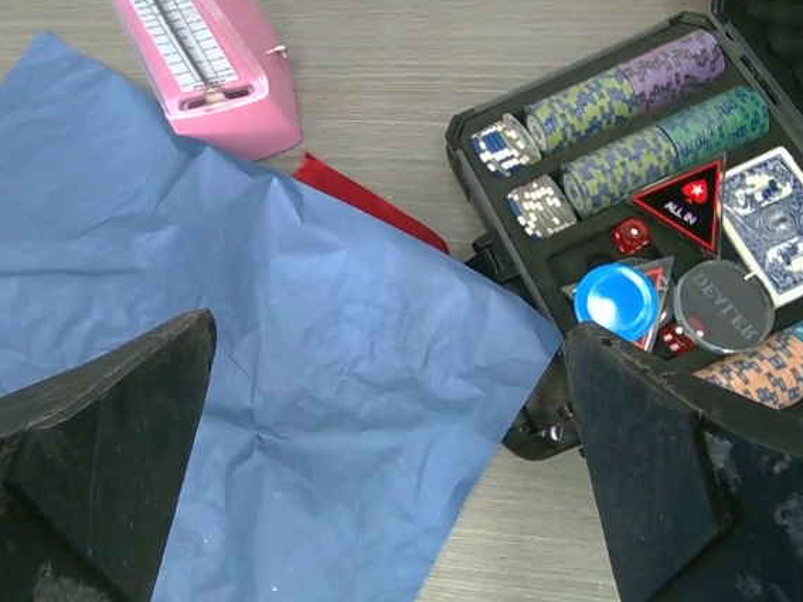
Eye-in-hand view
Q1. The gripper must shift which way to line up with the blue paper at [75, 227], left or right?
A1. left

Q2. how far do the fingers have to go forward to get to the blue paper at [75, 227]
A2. 26.1 centimeters

